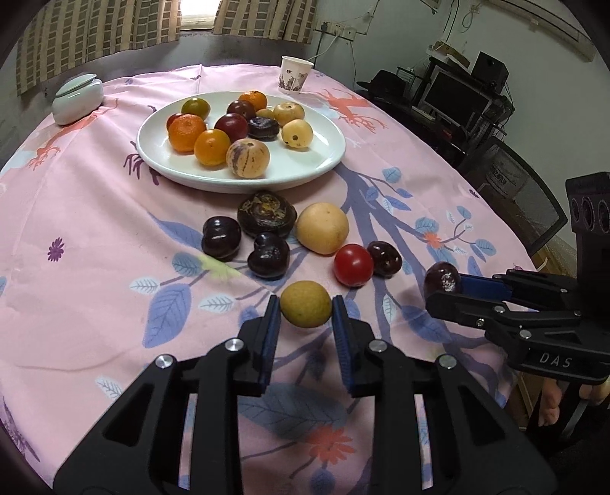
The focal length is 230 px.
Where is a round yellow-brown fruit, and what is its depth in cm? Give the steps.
Location: (323, 227)
Edges: (300, 213), (344, 241)
Apparent size = √((344 − 300)² + (241 − 213)²) = 52 px
Actual size ≈ 4.1 cm
Depth = focal length × actual size / apparent size = 230 × 4.1 / 52 = 18.1 cm
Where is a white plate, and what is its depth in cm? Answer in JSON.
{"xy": [291, 167], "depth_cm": 25.3}
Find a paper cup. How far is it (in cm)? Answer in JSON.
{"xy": [295, 71], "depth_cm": 40.5}
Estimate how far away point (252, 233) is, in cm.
17.7
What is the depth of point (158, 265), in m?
0.150
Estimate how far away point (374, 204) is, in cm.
25.6
